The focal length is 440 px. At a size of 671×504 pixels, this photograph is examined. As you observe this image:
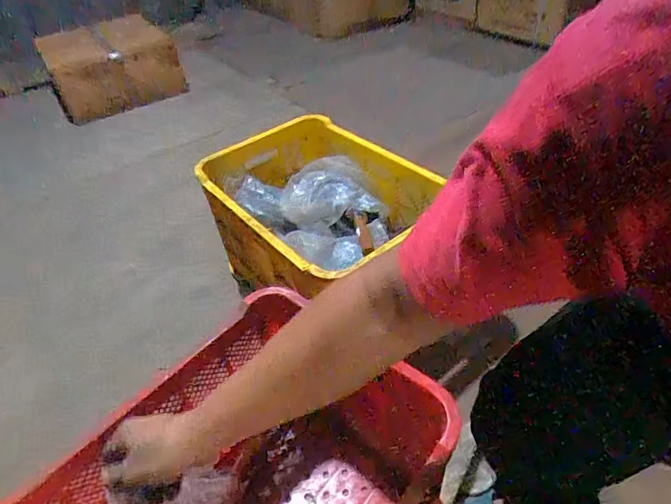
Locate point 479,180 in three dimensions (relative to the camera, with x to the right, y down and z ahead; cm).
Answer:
(8.9, -4.5, 27.4)

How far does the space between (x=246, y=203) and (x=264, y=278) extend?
18.7 centimetres

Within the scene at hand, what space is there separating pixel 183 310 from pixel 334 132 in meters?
0.607

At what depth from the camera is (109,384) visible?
1.079 m

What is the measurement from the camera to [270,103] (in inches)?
48.69

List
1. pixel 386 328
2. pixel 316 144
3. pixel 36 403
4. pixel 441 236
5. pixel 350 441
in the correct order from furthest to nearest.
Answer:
pixel 316 144
pixel 36 403
pixel 350 441
pixel 386 328
pixel 441 236

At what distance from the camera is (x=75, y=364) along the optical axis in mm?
1015

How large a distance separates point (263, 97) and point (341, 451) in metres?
0.888

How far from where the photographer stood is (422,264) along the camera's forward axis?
1.049 feet

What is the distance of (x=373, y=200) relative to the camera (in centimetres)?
98.8

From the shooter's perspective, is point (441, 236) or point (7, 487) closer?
point (441, 236)

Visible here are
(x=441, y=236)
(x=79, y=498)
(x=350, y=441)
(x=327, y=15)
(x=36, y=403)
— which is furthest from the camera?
(x=36, y=403)

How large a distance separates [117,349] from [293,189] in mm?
562

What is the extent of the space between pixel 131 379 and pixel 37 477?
1.004 feet

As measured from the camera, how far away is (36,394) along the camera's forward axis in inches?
39.57

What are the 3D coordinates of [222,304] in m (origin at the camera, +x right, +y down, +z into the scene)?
(-0.293, 0.137, 1.143)

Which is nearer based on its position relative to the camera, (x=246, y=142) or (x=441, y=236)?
(x=441, y=236)

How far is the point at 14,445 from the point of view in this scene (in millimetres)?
1019

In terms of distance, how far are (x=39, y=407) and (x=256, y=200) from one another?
692 millimetres

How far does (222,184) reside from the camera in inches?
44.05

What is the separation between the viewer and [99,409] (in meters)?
1.090

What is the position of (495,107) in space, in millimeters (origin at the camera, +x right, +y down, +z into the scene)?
(475, -430, 1308)

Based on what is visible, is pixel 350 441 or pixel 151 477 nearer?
pixel 151 477
